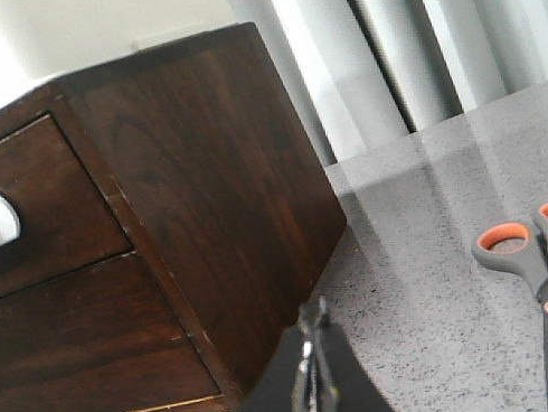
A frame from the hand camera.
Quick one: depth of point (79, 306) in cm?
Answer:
~33.2 cm.
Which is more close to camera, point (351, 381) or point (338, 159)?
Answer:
Point (351, 381).
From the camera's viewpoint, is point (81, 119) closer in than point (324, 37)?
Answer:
Yes.
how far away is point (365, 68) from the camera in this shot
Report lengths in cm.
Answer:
~71.1 cm.
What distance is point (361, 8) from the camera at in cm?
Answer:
~68.6 cm.
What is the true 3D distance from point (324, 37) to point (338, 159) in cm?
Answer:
~17.2 cm.
